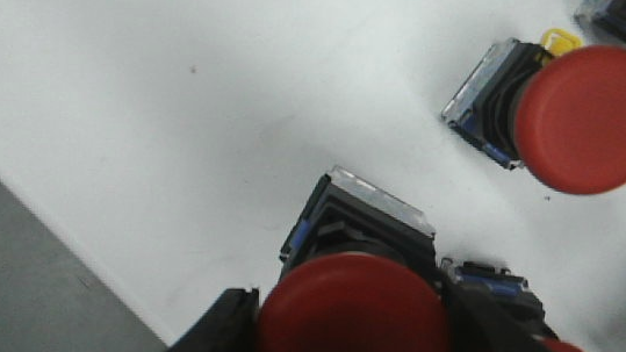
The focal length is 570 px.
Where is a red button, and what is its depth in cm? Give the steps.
Pixel: (591, 117)
Endpoints: (590, 47), (590, 193)
Span in the image = 193 - 47 = 146 px
True span ≈ 3.7 cm
Depth = focal length · true span / span in the image = 570 · 3.7 / 146 = 14.4 cm
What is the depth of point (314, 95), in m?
0.213
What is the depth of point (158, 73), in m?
0.207
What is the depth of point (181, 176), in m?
0.216
